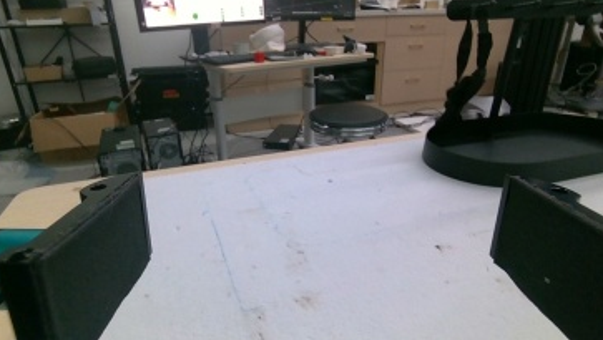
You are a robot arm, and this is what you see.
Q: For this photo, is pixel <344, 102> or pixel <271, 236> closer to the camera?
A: Going with pixel <271, 236>.
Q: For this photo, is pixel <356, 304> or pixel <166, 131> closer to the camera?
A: Going with pixel <356, 304>.
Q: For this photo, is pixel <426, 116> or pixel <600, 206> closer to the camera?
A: Going with pixel <600, 206>.
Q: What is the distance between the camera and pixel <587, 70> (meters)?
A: Somewhere near 3.30 m.
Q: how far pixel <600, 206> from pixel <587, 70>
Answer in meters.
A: roughly 3.80 m
